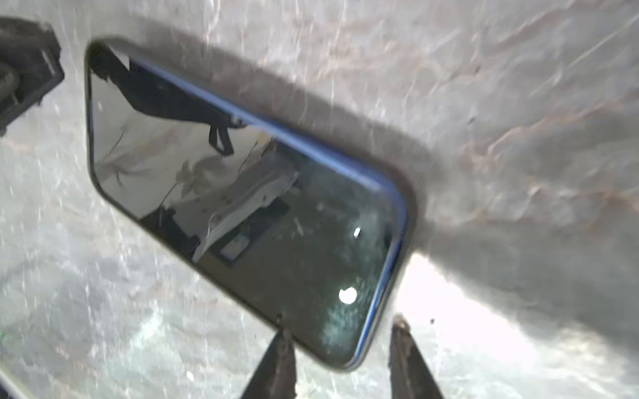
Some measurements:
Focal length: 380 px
Work out how far the phone at x=241, y=187 is from the camera's viewpoint. Give it in inches. Return JSON. -> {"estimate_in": 5.7}
Quick one: the point at x=254, y=65 or the point at x=108, y=207, which is farther out from the camera? Return JSON. -> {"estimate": "point at x=108, y=207"}
Please determine how far apart the point at x=554, y=332 and the phone at x=241, y=187 are. Give it in inches. Return JSON. -> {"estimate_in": 4.3}
Depth of the point at x=96, y=308 from the viewer? Give it in inches. Return JSON. -> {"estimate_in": 9.3}
Camera-to-point at x=31, y=93 range? Give it in inches. Return JSON. -> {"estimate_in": 5.5}
